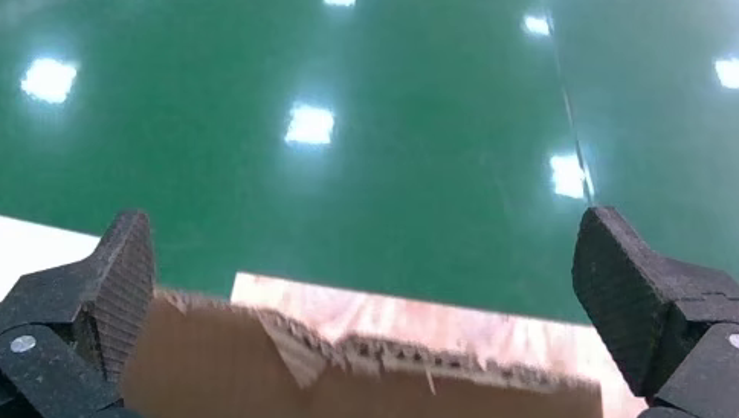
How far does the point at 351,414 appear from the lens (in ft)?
1.042

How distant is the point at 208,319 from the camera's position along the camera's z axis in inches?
11.75

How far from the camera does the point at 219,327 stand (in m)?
0.301

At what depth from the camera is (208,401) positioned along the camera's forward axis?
0.335 metres

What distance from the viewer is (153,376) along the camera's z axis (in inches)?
13.02
